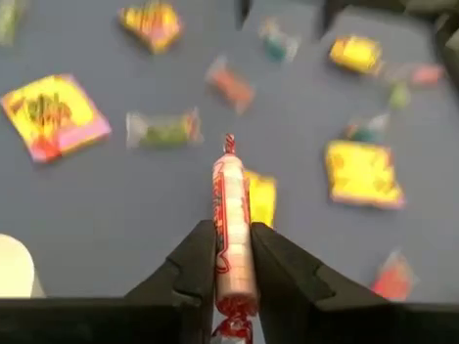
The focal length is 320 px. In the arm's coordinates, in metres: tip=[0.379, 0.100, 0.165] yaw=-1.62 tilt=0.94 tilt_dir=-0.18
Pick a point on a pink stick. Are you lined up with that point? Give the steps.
Pink stick: at (229, 230)
Spot straight below the gripper: (235, 231)
Error right in the image ≈ -0.004 m
Error up in the image ≈ -0.003 m
Image right, in the arm's axes = (cos(yaw), sin(yaw)) = (cos(-1.62), sin(-1.62)) = (-0.049, -0.999)
Image up, in the arm's axes = (-sin(yaw), cos(yaw)) = (0.999, -0.049)
Move = error right × image right + error up × image up = -0.004 × (-0.049, -0.999) + (-0.003) × (0.999, -0.049) = (-0.003, 0.004) m
New position = tip + move = (0.379, 0.100) + (-0.003, 0.004) = (0.376, 0.104) m
Length of the move = √((-0.003)² + 0.004²) = 0.005 m
Lined up (within 0.02 m)? 0.005 < 0.02, so yes
